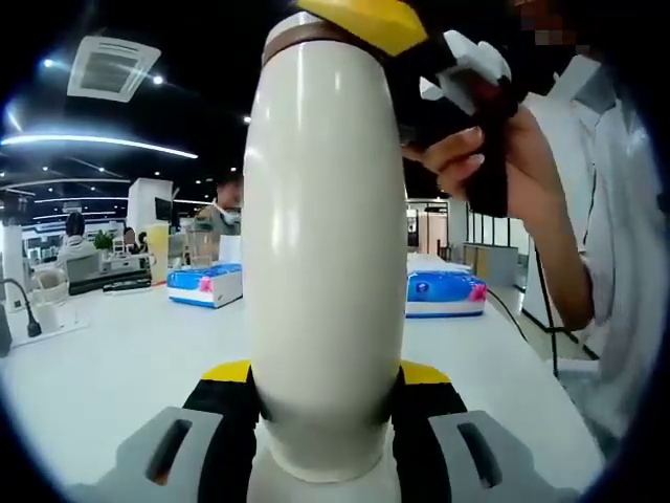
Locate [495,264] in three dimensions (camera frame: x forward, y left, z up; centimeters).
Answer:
(313.2, -282.2, -7.6)

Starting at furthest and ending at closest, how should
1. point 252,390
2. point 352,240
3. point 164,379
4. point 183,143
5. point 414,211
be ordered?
point 414,211 → point 183,143 → point 164,379 → point 252,390 → point 352,240

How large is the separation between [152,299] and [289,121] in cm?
51.3

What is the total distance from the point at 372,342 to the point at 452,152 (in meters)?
0.120

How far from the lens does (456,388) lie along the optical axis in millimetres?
135

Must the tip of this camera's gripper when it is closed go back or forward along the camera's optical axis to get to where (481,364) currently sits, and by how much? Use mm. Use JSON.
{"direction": "forward", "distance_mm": 36}

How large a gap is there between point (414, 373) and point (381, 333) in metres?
0.039

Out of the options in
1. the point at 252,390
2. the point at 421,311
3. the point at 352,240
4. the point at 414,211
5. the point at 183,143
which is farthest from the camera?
the point at 414,211

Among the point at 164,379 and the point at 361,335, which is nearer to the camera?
the point at 361,335

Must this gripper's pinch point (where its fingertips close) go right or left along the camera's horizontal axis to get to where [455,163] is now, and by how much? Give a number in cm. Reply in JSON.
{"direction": "right", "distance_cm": 8.0}

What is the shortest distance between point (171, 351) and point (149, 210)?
5.832 meters

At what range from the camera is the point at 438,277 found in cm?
29.9

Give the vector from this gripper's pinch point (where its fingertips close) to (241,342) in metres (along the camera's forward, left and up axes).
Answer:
(0.104, 0.105, -0.044)

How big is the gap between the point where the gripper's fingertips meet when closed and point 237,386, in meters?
0.063

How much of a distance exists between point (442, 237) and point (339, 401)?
588.2cm

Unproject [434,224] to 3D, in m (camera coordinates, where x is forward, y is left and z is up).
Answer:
(5.217, -2.570, 0.906)

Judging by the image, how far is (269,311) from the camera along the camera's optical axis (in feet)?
0.207

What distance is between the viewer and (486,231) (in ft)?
14.834

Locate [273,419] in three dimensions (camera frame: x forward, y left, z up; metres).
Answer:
(0.069, 0.024, -0.063)

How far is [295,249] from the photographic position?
0.189 feet

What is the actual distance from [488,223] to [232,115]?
5.794m

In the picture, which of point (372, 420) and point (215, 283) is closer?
point (372, 420)

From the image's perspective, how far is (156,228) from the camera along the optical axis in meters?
0.508

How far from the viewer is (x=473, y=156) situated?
0.344 ft

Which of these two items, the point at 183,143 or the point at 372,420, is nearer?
the point at 372,420

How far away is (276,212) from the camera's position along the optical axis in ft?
0.194

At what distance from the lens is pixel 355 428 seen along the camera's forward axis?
0.207ft
